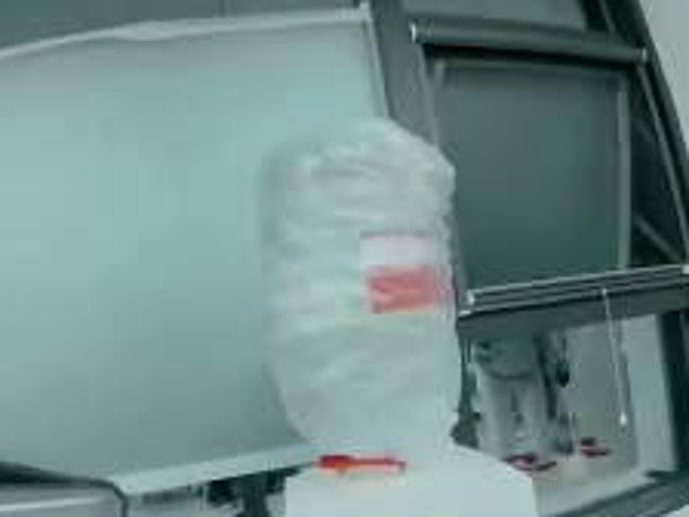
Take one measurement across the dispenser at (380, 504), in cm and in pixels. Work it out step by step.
Actual span: about 32.4 cm
Edge pixels: (284, 503), (536, 506)
Apparent span = sqrt((536 - 284)^2 + (506 - 503)^2) = 252 px
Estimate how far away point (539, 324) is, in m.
1.25
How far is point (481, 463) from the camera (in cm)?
61.2
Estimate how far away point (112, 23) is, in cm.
121.6
